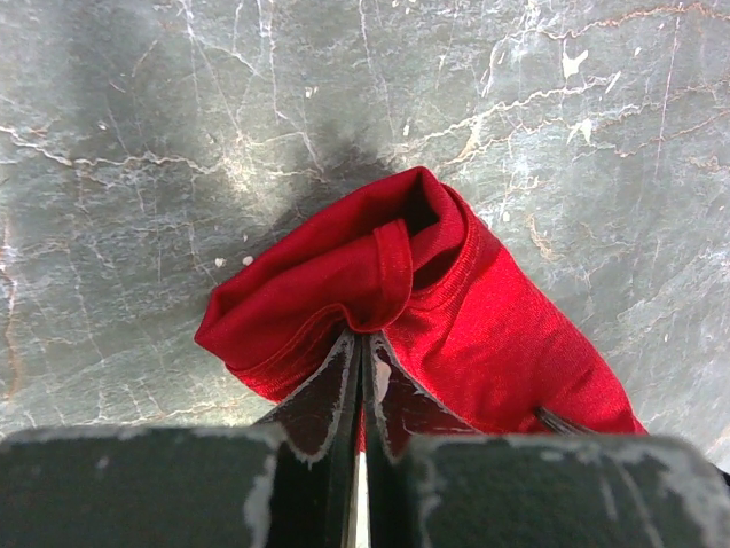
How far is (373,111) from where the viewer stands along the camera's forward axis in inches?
5.08

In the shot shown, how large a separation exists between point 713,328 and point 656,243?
11.7 centimetres

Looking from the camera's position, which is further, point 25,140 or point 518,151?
point 518,151

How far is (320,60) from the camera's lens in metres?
0.117

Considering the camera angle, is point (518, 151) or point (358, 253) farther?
point (518, 151)

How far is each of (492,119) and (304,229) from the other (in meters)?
0.067

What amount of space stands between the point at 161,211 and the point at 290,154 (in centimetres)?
3.4

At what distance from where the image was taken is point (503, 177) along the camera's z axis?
0.530 ft

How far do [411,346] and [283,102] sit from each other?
0.085 m

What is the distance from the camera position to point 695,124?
20.2cm

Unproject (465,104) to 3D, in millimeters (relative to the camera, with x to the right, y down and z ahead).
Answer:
(29, -49, 142)

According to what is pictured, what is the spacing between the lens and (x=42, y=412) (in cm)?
11.9

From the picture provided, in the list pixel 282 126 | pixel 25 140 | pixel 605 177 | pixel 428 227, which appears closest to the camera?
pixel 25 140

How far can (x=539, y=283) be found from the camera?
19.4 centimetres

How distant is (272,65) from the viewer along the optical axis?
0.112m

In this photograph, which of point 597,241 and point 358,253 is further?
point 597,241

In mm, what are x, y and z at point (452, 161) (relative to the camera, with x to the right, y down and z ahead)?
(26, -34, 149)

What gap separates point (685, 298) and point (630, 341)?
4.4 centimetres

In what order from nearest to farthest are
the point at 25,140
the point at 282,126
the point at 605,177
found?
the point at 25,140 → the point at 282,126 → the point at 605,177

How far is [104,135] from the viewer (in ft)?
0.334

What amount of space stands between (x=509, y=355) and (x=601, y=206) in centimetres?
7.1

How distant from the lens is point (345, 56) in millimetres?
120

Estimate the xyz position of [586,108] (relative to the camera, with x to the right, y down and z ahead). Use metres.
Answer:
(0.075, -0.056, 0.167)
